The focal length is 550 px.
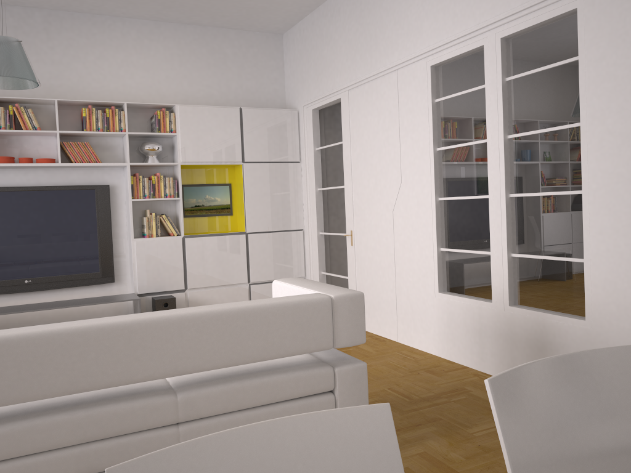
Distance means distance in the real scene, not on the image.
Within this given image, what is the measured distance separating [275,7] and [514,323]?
167 inches

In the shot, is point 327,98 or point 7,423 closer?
point 7,423

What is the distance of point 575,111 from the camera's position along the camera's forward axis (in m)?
3.28

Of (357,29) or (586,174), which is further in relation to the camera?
(357,29)

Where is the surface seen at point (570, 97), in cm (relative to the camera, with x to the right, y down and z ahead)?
(154, -77, 331)

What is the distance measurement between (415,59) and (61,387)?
3.65 m

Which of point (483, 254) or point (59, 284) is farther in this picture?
point (59, 284)

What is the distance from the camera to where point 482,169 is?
4.01m

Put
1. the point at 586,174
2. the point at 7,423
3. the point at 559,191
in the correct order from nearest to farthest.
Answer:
the point at 7,423, the point at 586,174, the point at 559,191

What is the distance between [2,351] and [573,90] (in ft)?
10.7

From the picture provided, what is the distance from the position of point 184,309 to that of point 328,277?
434cm

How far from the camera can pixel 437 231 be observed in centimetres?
446

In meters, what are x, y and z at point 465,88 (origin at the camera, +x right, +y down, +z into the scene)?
(1.13, -1.03, 4.12)

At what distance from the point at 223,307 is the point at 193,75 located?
475cm

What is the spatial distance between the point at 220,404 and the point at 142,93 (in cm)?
477

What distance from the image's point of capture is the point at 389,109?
16.3 ft

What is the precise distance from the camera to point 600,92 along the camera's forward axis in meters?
3.08

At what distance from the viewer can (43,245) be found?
223 inches

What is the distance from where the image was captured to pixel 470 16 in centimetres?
397

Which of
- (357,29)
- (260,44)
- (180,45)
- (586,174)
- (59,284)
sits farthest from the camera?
(260,44)

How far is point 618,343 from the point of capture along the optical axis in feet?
10.1

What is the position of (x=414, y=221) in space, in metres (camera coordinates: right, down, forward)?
(0.85, -0.03, 4.71)

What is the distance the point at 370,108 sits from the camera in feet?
17.2
